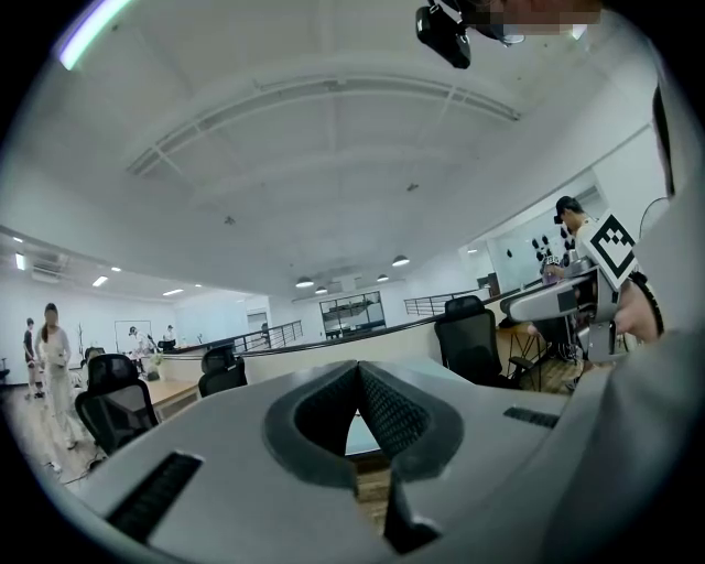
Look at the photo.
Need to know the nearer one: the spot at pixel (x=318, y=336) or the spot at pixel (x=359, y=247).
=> The nearer one is the spot at pixel (x=359, y=247).
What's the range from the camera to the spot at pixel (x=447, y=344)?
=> It's roughly 119 centimetres from the lens.
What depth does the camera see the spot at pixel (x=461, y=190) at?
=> About 313 centimetres from the camera.
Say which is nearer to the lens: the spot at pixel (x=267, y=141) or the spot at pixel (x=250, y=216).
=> I'd say the spot at pixel (x=267, y=141).
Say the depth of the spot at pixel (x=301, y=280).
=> 464 centimetres.
